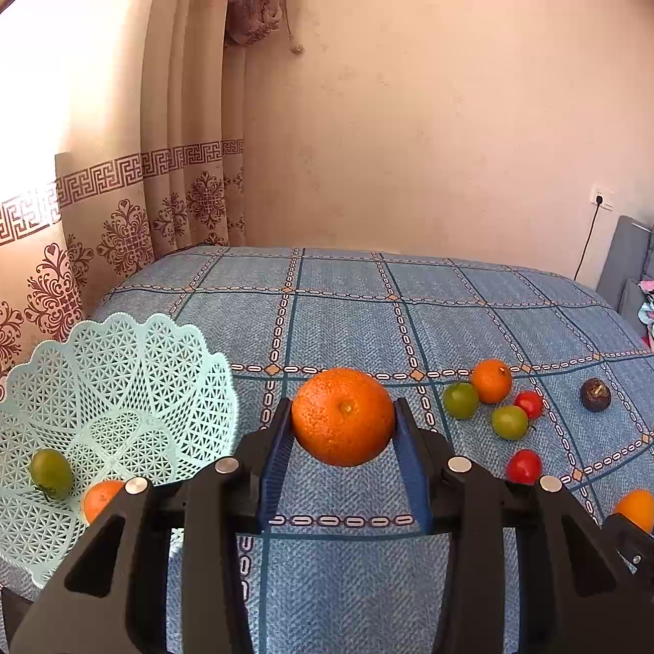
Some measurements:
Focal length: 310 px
toward the pale mint lattice plastic basket near (108, 402), the camera-relative depth direction for the large round pitted orange near (342, 416): farther
For the pale mint lattice plastic basket near (108, 402) to be centred across the width of the image, it must move to the right.
Moving the large round pitted orange near (342, 416) over to the pale mint lattice plastic basket near (108, 402) requires a horizontal shift in the frame to the left.
